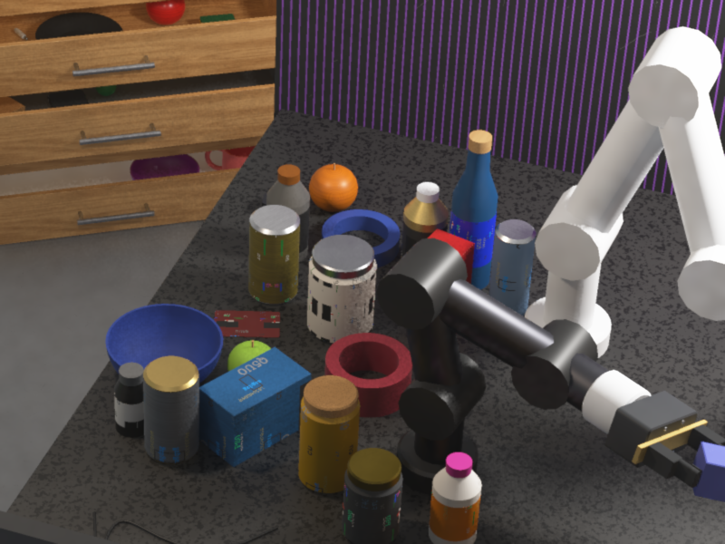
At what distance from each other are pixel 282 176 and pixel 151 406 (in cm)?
45.0

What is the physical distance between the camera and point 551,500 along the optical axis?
8.670ft

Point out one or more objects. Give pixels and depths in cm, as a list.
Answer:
- jar (341, 287): 279.8 cm
- card (248, 324): 288.5 cm

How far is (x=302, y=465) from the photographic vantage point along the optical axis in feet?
8.609

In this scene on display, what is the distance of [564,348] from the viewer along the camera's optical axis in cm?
255.1

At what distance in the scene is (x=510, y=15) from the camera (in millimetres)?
3084

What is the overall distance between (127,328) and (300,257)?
0.997 ft

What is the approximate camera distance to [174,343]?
2.825 meters

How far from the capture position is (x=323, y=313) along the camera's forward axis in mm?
2830

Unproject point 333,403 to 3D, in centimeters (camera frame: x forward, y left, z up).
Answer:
(255.8, 3.4, -15.4)

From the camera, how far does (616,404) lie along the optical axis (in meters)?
2.494

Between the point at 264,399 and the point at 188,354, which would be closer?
the point at 264,399

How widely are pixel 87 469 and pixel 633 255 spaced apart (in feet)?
2.799

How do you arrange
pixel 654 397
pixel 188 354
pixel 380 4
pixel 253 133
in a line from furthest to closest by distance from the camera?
pixel 253 133
pixel 380 4
pixel 188 354
pixel 654 397

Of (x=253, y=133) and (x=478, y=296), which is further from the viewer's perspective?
(x=253, y=133)

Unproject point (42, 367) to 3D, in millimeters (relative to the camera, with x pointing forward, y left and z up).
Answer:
(3902, 569, -170)

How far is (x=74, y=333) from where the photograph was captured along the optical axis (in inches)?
156.82

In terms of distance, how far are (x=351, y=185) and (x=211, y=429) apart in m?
0.534
